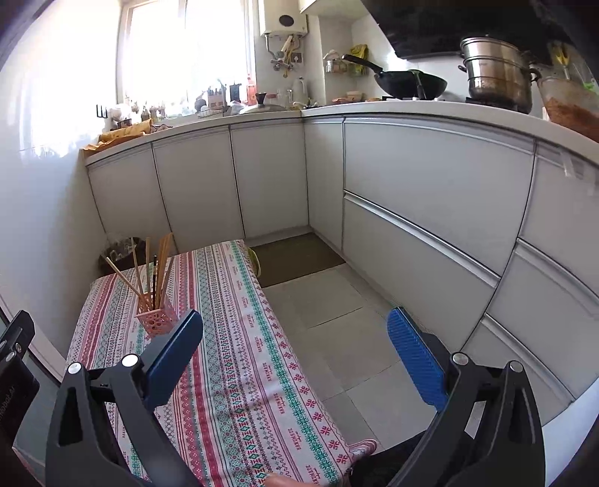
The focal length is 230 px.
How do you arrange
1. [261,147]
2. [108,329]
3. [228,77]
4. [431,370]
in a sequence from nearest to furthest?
[431,370]
[108,329]
[261,147]
[228,77]

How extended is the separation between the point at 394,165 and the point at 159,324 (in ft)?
2.52

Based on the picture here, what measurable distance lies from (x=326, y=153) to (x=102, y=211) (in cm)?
120.1

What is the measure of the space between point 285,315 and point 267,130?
89.9cm

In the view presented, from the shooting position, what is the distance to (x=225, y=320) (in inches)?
19.58

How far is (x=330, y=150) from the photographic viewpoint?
970mm

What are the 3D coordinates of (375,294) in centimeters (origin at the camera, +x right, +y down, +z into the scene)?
(35.5, 20.7, 97.5)

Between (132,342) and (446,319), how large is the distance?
86.9 cm

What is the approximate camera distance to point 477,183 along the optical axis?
1.298 ft

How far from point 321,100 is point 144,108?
126.4 cm

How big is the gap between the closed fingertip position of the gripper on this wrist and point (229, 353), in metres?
0.36

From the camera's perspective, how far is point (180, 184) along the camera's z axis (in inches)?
40.39

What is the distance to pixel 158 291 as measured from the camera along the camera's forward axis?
43.3 cm

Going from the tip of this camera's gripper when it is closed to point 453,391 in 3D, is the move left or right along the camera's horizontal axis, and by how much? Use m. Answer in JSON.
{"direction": "right", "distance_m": 0.048}

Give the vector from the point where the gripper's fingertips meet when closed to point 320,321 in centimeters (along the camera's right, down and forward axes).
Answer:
(9.5, 25.1, 74.3)

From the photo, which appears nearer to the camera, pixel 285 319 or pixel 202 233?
pixel 285 319

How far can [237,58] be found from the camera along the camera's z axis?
129.0 centimetres

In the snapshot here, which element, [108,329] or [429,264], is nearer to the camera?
[108,329]

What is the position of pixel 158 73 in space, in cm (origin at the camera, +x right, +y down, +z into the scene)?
(-103.2, -131.0, 112.1)

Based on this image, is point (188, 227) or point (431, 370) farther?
point (188, 227)

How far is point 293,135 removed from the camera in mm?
1138

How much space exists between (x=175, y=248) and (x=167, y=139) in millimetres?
590

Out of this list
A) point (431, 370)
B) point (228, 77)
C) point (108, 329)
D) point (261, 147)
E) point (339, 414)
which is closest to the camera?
point (431, 370)

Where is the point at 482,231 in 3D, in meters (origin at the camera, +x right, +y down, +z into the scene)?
(0.441, -0.039, 0.413)

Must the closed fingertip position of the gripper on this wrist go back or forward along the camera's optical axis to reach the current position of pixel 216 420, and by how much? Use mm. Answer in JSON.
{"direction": "forward", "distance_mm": 157}

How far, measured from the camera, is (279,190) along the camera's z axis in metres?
1.26

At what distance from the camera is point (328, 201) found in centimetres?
112.6
